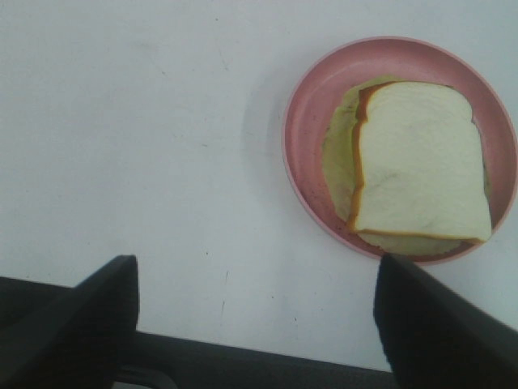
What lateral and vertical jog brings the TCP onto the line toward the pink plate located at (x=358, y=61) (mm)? 100 mm right, then 39 mm up
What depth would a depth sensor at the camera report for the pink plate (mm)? 384 mm
